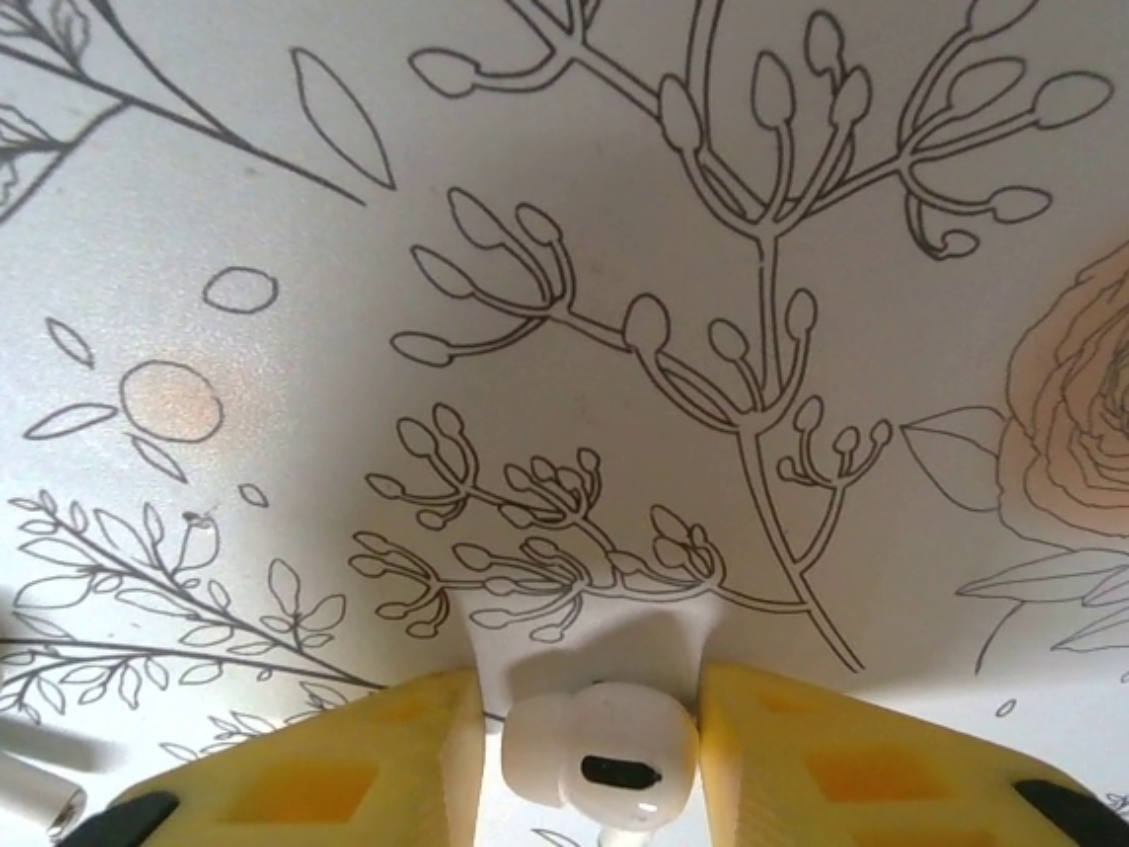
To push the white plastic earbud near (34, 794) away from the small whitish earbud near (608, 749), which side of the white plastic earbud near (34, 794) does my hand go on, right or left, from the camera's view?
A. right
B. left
A
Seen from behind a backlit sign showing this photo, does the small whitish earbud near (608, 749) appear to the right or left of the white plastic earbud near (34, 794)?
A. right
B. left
B
